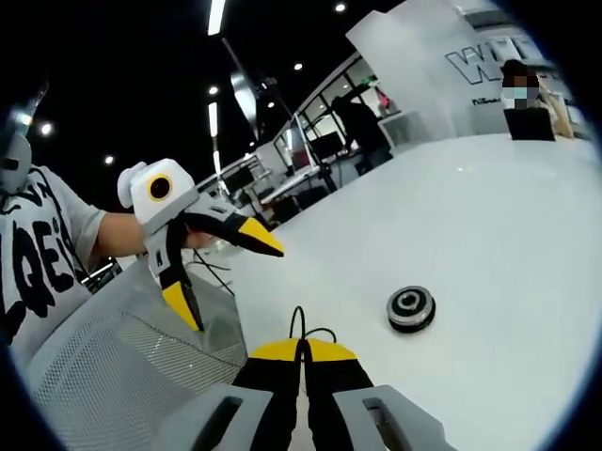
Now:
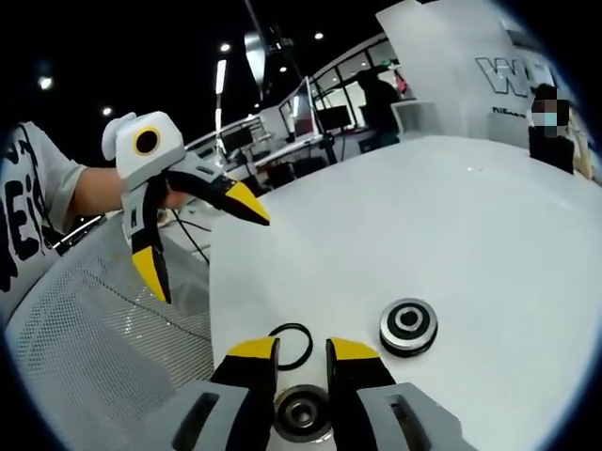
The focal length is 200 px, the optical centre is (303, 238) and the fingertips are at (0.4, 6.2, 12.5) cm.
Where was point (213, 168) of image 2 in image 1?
[226, 207]
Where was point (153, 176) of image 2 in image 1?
[171, 219]
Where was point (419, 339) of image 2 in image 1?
[420, 314]
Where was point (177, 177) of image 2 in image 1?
[193, 218]
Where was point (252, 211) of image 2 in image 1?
[266, 245]
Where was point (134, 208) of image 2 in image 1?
[158, 249]
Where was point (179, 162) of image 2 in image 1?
[193, 203]
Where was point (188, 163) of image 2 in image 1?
[202, 204]
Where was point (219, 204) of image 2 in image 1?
[235, 240]
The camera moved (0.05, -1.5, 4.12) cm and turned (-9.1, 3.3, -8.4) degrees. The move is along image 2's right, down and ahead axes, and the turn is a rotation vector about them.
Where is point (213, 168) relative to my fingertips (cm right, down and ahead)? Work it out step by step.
In image 1: (226, 207)
Lens distortion: too large to triangulate
Estimated depth ≈ 18.0 cm
Right of the camera ≈ -9.1 cm
Down from the camera ≈ -7.1 cm
Offset = (right, down, depth) - fingertips = (-9.1, -7.1, 18.0) - (0.4, 6.2, 12.5) = (-9.5, -13.3, 5.5) cm
Between the fingers? no
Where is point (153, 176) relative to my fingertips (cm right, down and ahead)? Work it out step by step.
In image 1: (171, 219)
Lens distortion: too large to triangulate
Estimated depth ≈ 16.0 cm
Right of the camera ≈ -15.8 cm
Down from the camera ≈ -6.6 cm
Offset = (right, down, depth) - fingertips = (-15.8, -6.6, 16.0) - (0.4, 6.2, 12.5) = (-16.2, -12.8, 3.5) cm
Between the fingers? no
